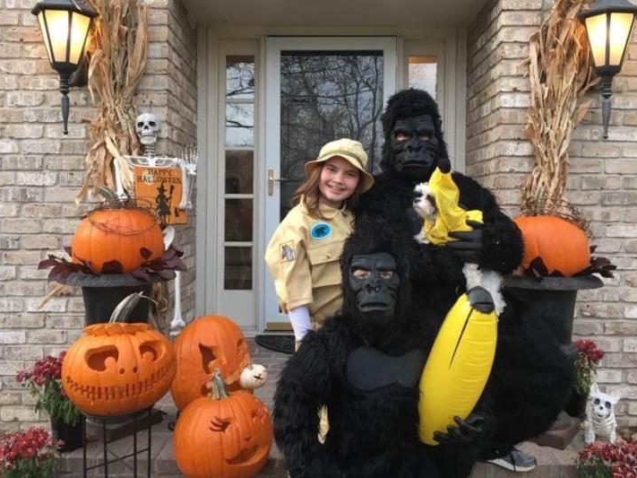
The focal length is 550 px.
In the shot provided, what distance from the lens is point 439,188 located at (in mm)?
1568

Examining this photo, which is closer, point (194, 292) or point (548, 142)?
point (548, 142)

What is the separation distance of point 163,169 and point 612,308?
291 cm

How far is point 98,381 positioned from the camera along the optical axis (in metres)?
2.18

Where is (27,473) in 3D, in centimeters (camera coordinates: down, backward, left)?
(105, -247, 130)

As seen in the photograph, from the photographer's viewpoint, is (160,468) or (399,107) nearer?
(399,107)

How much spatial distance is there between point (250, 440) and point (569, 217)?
2.01m

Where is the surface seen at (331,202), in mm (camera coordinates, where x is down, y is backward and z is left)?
(-144, -2168, -49)

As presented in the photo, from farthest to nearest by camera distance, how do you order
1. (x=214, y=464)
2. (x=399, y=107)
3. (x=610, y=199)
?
(x=610, y=199), (x=214, y=464), (x=399, y=107)

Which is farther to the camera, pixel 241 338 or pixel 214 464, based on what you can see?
pixel 241 338

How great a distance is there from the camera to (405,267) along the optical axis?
158cm

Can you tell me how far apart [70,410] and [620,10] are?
3.59 meters

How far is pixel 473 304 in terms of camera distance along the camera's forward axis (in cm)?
152

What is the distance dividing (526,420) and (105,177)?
2.64m

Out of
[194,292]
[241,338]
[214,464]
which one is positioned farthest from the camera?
[194,292]

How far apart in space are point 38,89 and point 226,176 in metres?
1.56

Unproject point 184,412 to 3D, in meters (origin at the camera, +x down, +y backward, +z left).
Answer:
(0.80, -2.58, 0.63)

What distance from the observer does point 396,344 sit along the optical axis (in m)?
1.60

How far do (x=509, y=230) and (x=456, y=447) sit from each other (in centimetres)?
68

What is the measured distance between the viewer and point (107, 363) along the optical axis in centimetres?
221

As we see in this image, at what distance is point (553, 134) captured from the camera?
3.30 m

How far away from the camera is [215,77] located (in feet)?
14.7

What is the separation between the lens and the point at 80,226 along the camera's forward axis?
8.96 ft
